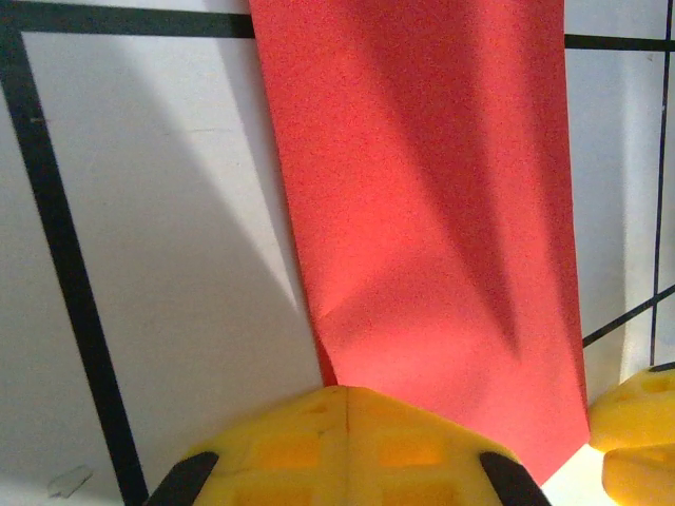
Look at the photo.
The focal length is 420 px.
Query: I want to know how far point (297,351) is from the camera. Report lengths in centimeters. Answer in a sentence.
Result: The distance between the lens and point (297,351) is 8.7 centimeters.
Query: Say whether point (489,240) sits closer to the lens than point (130,211) does. Reply YES or NO.
Result: NO
Query: Camera-to-point (250,51) range, in centimeters? Answer in a sentence.
Result: Point (250,51) lies at roughly 7.4 centimeters from the camera.
Query: Can you tell me which is farther away, point (39,256) or point (531,67)? Answer in a sentence.
Result: Between point (39,256) and point (531,67), the greater distance from the camera belongs to point (531,67).
Query: Camera distance of point (107,324), in centimeters? Answer in a sentence.
Result: The distance from the camera to point (107,324) is 6.8 centimeters.
